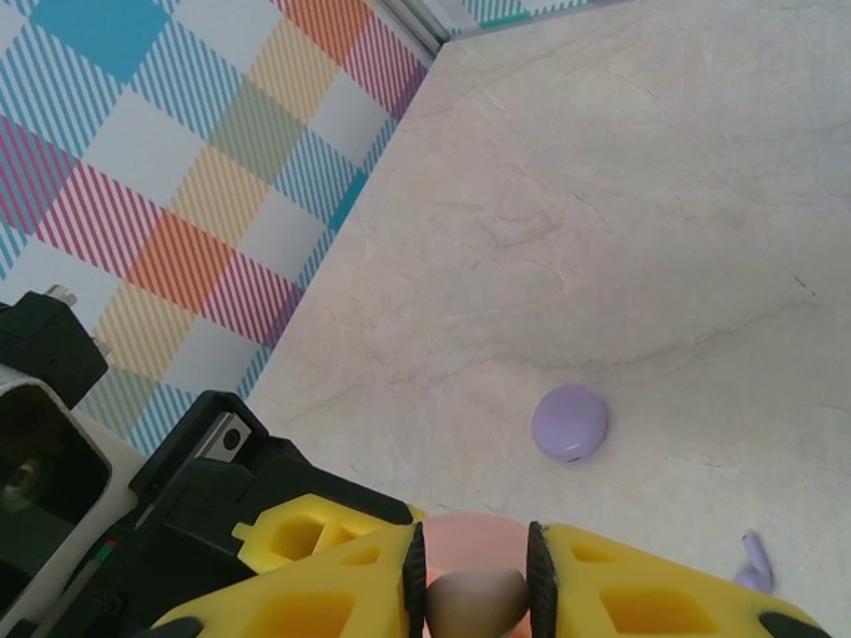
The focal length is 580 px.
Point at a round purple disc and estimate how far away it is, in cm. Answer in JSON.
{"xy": [569, 421], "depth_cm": 36.1}
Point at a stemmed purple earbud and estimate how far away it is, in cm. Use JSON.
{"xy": [757, 578], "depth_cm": 27.6}
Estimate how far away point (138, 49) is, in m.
0.577
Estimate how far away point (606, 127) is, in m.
0.480
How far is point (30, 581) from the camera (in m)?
0.108
